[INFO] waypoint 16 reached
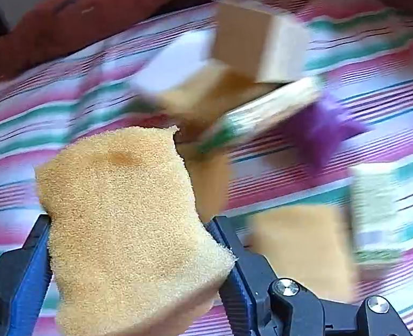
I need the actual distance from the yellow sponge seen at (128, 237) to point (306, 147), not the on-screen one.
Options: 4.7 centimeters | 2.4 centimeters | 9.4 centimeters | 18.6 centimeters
18.6 centimeters
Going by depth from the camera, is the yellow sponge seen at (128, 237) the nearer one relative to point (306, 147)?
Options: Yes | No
Yes
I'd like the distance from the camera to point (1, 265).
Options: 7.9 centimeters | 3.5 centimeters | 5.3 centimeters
7.9 centimeters
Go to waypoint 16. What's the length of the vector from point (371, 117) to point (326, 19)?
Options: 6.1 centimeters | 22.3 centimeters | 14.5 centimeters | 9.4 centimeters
14.5 centimeters
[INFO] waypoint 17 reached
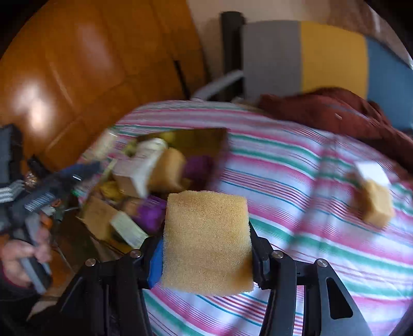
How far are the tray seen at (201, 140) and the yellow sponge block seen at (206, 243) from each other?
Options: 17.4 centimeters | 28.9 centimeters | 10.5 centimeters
28.9 centimeters
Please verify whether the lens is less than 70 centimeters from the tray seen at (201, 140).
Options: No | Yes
Yes
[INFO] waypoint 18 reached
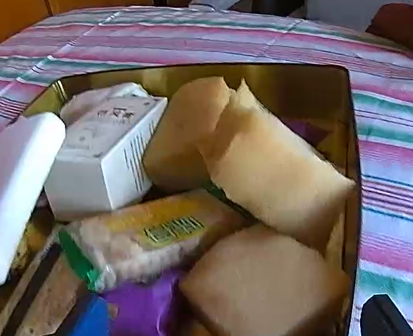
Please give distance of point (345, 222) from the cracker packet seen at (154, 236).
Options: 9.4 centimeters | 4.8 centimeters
9.4 centimeters
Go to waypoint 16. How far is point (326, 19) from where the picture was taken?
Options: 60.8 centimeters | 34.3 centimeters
34.3 centimeters
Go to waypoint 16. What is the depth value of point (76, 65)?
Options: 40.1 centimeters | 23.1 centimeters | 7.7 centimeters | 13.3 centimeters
40.1 centimeters
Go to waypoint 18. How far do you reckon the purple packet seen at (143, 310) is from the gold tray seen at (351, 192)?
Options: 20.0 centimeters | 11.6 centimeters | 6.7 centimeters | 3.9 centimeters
11.6 centimeters
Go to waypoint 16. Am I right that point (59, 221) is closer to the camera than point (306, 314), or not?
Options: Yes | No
No
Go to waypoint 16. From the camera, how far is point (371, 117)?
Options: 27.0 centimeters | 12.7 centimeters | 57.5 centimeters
27.0 centimeters
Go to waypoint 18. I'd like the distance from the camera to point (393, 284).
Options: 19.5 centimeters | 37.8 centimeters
19.5 centimeters
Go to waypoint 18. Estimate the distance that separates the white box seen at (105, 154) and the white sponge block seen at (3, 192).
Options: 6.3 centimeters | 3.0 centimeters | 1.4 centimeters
6.3 centimeters
